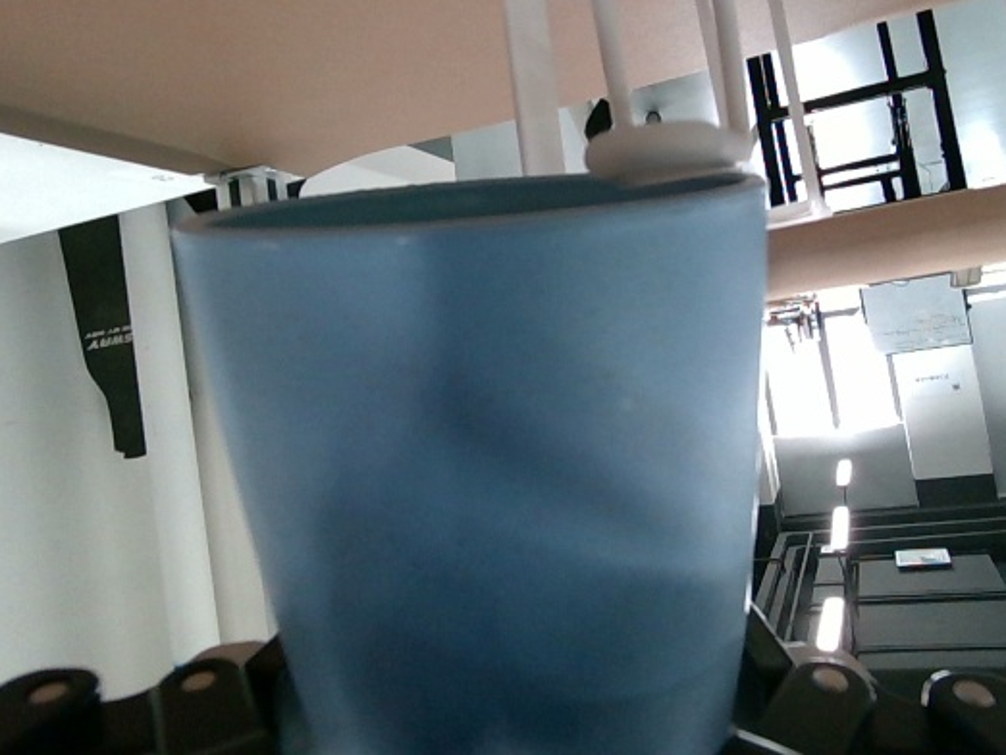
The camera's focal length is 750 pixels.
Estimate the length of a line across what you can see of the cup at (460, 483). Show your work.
Physical size: about 6.4 cm
Edges: (251, 529), (756, 420)
Size in pixels = sqrt((756 - 251)^2 + (529 - 420)^2) = 517 px
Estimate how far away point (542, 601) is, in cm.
8.6
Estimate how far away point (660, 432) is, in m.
0.085
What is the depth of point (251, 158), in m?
0.558
